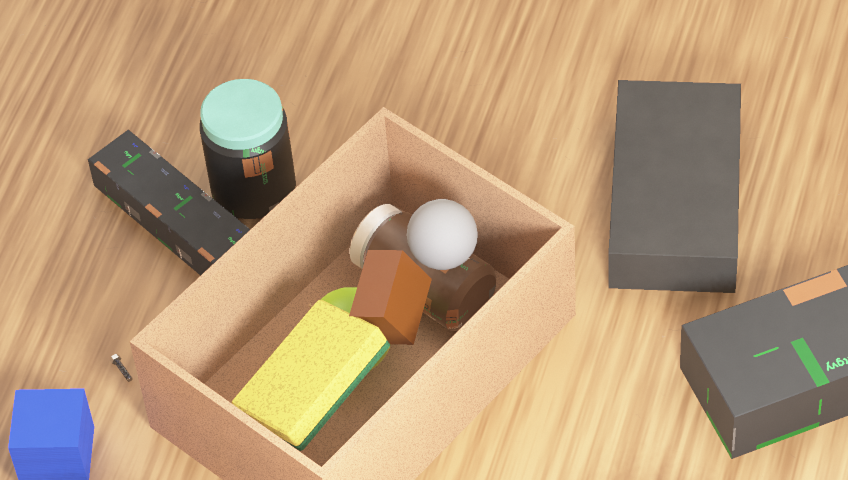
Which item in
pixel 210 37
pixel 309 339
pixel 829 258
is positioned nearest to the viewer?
pixel 309 339

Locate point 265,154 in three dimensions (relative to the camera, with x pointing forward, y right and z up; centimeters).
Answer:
(225.1, -13.1, 7.1)

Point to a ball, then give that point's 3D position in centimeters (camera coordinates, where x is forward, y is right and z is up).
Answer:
[442,234], at (215.2, 1.5, 0.4)

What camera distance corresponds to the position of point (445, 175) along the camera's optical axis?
2220 mm

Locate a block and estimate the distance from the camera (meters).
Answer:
(391, 295), 2.113 meters

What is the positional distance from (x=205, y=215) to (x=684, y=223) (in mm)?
399

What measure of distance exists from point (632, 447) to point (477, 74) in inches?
16.29

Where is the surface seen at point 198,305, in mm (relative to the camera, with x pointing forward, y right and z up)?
(2141, -178, -52)

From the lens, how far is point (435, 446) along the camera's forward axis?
2150 mm

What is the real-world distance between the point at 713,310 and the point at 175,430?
45.2 centimetres

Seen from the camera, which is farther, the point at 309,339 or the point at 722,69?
the point at 722,69

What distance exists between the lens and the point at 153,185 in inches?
90.48

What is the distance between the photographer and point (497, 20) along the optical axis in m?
2.442

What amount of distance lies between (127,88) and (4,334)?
27.8 centimetres

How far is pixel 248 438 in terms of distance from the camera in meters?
2.063

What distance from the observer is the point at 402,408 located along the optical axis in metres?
2.064

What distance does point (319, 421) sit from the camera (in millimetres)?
2088

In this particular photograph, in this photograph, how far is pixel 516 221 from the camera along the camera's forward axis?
2.189 m

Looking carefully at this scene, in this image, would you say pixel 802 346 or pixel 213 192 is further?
pixel 213 192
